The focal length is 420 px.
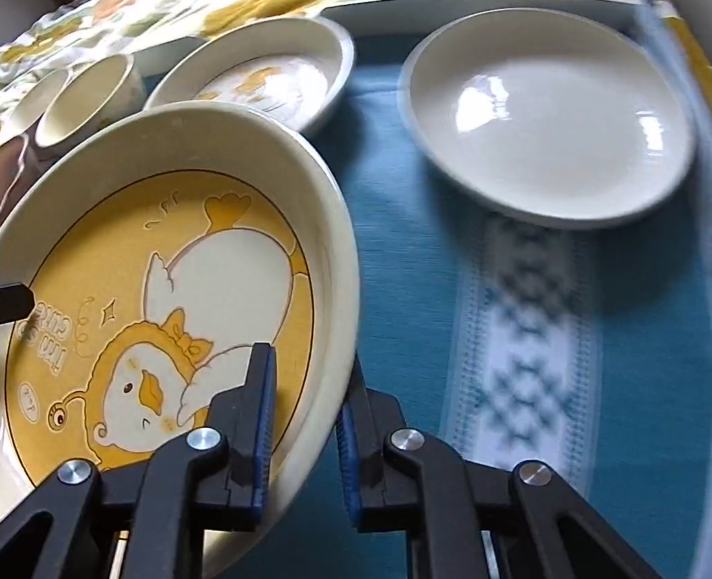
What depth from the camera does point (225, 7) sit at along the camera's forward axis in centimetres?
71.5

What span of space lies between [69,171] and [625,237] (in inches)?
11.37

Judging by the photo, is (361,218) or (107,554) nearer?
(107,554)

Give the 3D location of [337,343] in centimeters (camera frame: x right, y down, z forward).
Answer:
(-0.4, 1.3, 10.2)

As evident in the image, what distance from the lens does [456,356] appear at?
0.633ft

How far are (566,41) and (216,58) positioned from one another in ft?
0.926

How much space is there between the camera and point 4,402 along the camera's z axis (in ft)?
0.486

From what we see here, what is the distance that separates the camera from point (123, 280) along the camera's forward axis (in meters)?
0.164

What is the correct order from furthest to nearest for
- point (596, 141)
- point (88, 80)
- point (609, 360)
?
point (88, 80)
point (596, 141)
point (609, 360)

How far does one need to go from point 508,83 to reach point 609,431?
21.7cm

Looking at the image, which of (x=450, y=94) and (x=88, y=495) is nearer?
(x=88, y=495)

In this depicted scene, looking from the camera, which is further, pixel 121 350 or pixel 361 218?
pixel 361 218

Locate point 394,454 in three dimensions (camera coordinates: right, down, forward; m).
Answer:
(0.008, 0.033, 0.080)

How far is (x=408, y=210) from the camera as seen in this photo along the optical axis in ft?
0.757

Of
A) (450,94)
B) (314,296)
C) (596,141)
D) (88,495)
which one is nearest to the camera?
(88,495)

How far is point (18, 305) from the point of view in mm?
157

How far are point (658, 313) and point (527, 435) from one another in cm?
9.1

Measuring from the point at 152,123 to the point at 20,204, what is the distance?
0.291 ft

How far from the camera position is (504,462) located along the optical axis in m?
0.168

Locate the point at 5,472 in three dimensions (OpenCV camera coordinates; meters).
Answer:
(-0.153, 0.089, 0.128)

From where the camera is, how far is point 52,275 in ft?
0.569

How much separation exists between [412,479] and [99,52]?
1.169m

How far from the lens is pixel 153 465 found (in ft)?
0.229
